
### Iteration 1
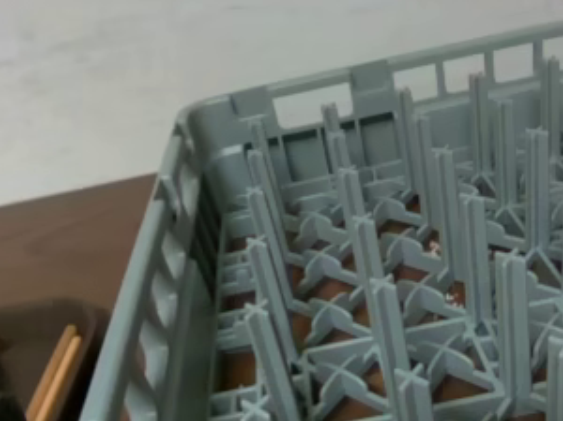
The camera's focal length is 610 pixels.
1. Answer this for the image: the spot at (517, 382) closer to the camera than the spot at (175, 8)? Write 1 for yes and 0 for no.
1

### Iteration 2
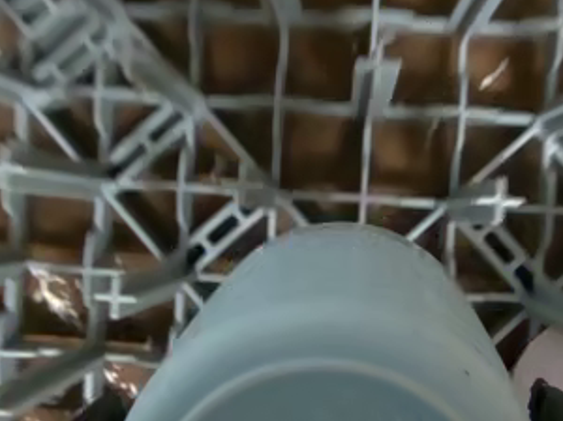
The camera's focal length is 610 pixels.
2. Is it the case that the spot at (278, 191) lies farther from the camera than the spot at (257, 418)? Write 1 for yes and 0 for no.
1
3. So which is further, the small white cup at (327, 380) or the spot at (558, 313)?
spot at (558, 313)
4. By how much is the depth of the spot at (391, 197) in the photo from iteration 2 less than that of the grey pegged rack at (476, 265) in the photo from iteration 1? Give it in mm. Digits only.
45
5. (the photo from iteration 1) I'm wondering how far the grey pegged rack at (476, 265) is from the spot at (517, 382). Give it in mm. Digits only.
61
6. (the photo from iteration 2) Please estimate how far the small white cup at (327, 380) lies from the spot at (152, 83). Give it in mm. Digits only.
208
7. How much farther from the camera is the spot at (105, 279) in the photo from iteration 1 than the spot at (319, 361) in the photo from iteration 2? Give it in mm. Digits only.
403
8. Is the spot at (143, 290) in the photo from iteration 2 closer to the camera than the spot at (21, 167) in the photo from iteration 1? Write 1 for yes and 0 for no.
1
